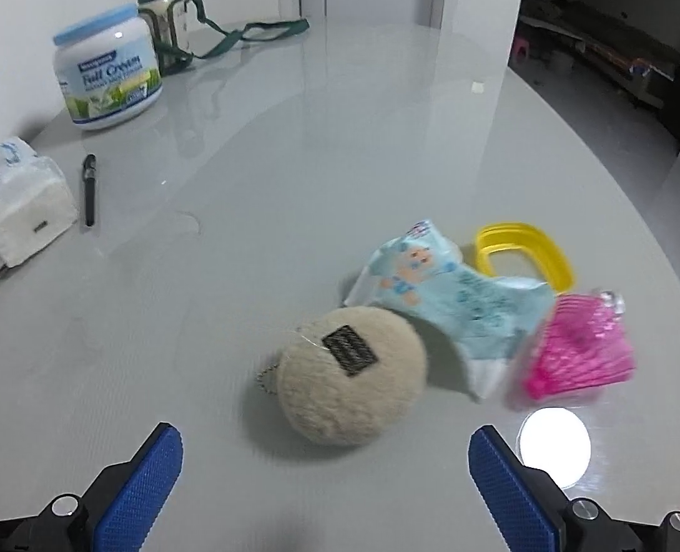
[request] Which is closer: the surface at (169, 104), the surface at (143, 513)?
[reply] surface at (143, 513)
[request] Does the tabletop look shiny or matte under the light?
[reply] Shiny, with visible reflections.
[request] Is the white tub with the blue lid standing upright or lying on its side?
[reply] Standing upright.
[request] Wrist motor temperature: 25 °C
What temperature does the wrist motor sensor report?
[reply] 25 °C
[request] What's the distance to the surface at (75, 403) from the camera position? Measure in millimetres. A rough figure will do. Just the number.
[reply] 189
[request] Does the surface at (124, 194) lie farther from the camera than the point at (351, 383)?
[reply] yes
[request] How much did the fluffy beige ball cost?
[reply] Can't tell from the photo.
